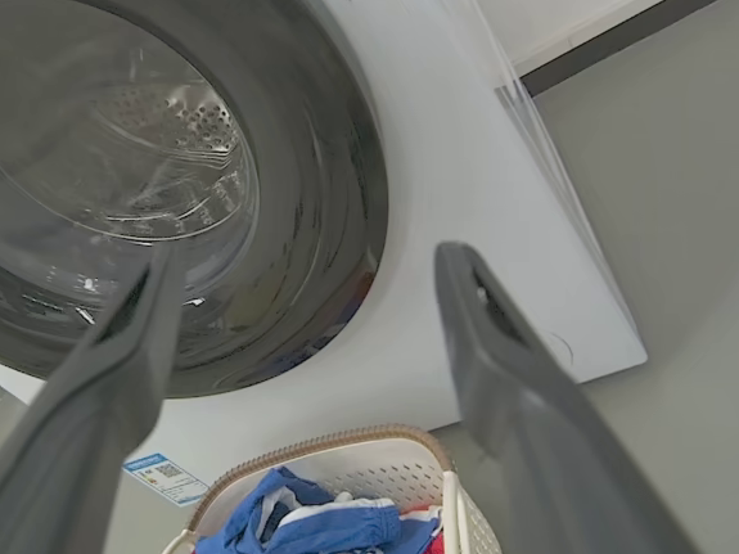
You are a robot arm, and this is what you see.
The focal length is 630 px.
Find the distance between the surface at <368, 39> and the camera.
about 406 millimetres
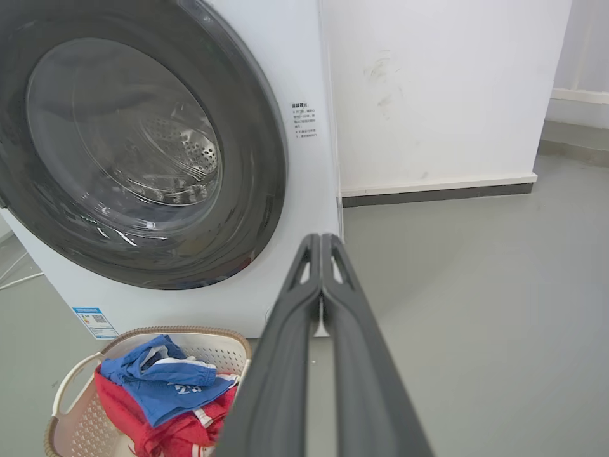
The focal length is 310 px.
Find the distance between the surface at <565, 424> and the camera.
about 498 millimetres
